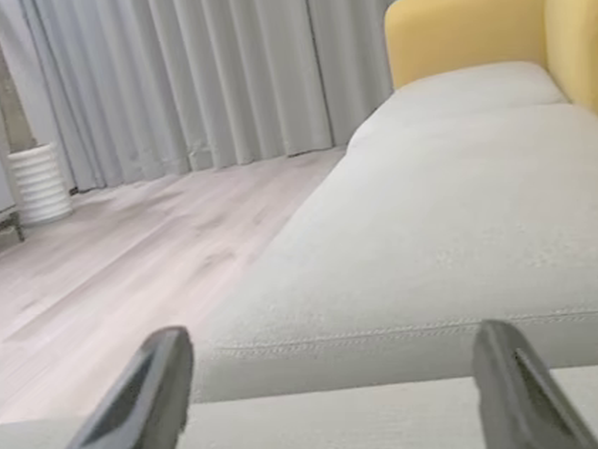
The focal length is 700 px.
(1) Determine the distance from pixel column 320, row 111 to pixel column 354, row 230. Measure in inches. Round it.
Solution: Approximately 126in.
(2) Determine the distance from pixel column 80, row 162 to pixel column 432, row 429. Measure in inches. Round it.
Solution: Approximately 169in.
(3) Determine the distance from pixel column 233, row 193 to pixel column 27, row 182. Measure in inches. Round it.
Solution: Approximately 42in.
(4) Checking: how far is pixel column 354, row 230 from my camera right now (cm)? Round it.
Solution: It's roughly 88cm from the lens.
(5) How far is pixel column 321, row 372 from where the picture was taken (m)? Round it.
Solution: 0.67m, roughly.
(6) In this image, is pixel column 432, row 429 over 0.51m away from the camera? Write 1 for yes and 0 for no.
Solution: 0
